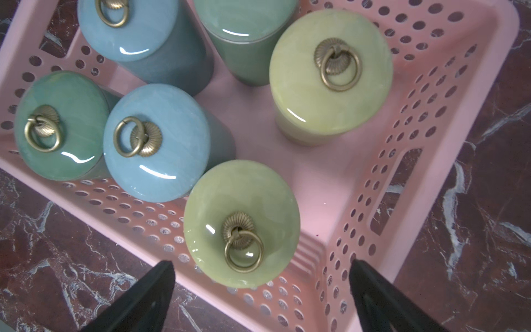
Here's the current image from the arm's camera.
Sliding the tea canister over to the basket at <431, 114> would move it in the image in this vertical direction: up.
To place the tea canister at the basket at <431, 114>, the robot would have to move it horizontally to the right in the image.
